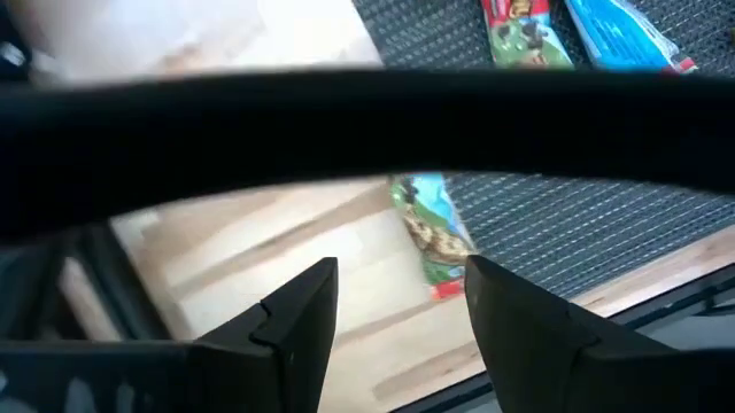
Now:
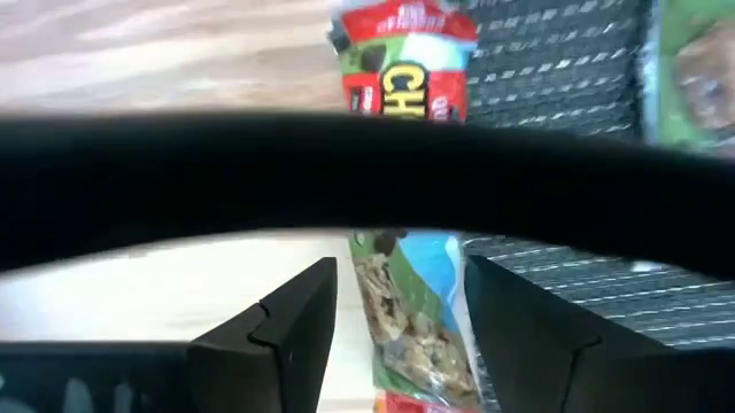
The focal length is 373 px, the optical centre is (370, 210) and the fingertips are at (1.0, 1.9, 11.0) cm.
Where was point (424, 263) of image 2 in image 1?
[433, 206]
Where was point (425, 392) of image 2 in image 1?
[455, 267]
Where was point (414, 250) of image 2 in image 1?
[425, 199]
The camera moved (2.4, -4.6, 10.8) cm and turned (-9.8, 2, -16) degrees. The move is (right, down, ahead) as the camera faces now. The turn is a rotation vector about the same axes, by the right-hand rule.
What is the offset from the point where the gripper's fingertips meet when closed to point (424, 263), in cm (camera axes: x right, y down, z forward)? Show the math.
Match in image 1: (433, 206)
Lens distortion: small
Without the rotation = (433, 206) rotated by (9.8, -2, 16) degrees = (428, 158)
Disparity in y = 158 − 263 = -105 px
Pixels from centre = 158 − 210 = -52 px
Depth = (focal length × move down − pixels from centre × move ahead) ÷ disparity = (373 × (-4.6) − (-52) × 10.8) ÷ (-105) = (-1715.8 − (-561.6)) ÷ (-105) = -1154.2 ÷ (-105) = 11.0 cm
Right of the camera = (x − centre x) × depth ÷ focal length = (424 − 370) × 11.0 ÷ 373 = 1.6 cm
Down from the camera = (y − centre y) × depth ÷ focal length = (263 − 210) × 11.0 ÷ 373 = 1.6 cm
From the fingertips = (right, down, depth) − fingertips = (1.6, 1.6, 11.0) − (1.0, 1.9, 11.0) = (0.6, -0.3, 0.0) cm
If I closed now, would that point be between the fingertips? yes
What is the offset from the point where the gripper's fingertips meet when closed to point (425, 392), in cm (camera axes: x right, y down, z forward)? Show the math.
Match in image 1: (455, 267)
Lens distortion: small
Without the rotation = (455, 267) rotated by (9.8, -2, 16) degrees = (431, 222)
Disparity in y = 222 − 392 = -170 px
Pixels from centre = 222 − 210 = 12 px
Depth = (focal length × move down − pixels from centre × move ahead) ÷ disparity = (373 × (-4.6) − 12 × 10.8) ÷ (-170) = (-1715.8 − 129.6) ÷ (-170) = -1845.4 ÷ (-170) = 10.9 cm
Right of the camera = (x − centre x) × depth ÷ focal length = (425 − 370) × 10.9 ÷ 373 = 1.6 cm
Down from the camera = (y − centre y) × depth ÷ focal length = (392 − 210) × 10.9 ÷ 373 = 5.3 cm
From the fingertips = (right, down, depth) − fingertips = (1.6, 5.3, 10.9) − (1.0, 1.9, 11.0) = (0.6, 3.4, -0.1) cm
If I closed now, would that point be between the fingertips? no
